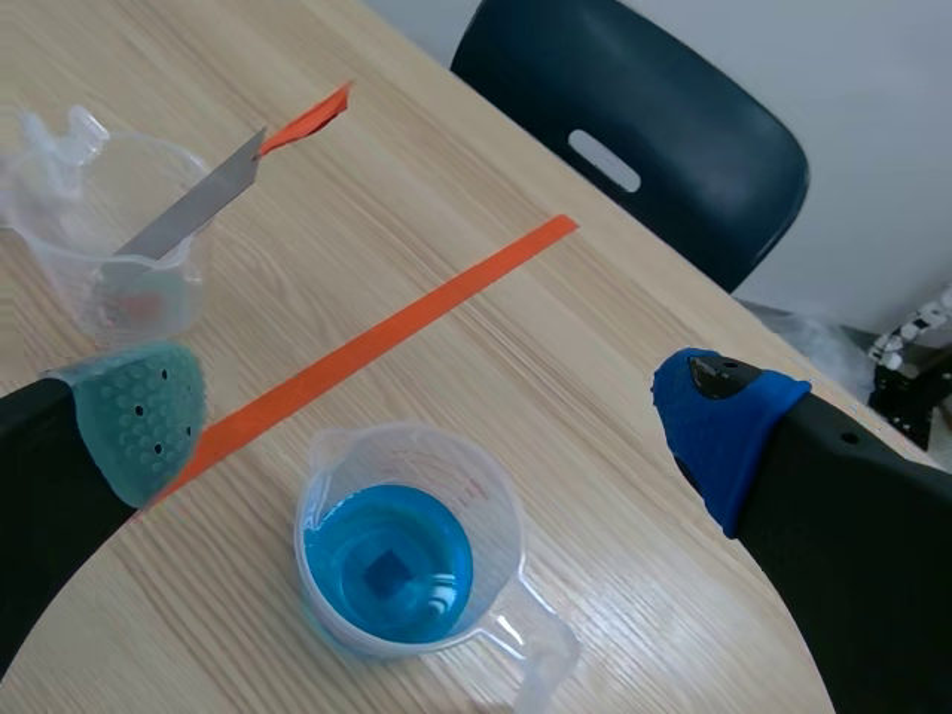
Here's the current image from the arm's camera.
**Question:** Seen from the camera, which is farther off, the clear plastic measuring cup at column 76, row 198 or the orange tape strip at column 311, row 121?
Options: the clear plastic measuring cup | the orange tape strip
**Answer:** the clear plastic measuring cup

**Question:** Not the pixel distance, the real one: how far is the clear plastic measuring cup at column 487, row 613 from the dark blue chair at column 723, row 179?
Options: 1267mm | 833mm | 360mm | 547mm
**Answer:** 547mm

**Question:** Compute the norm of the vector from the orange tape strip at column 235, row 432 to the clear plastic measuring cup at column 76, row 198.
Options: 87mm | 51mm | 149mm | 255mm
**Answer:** 149mm

